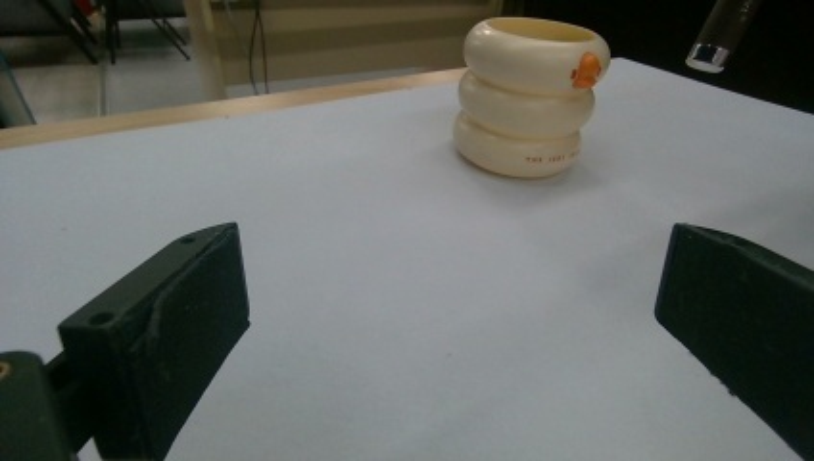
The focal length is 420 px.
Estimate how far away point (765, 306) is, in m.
0.07
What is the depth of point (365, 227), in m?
0.27
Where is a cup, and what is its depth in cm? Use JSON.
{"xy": [538, 60], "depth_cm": 26.7}
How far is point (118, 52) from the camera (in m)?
2.80
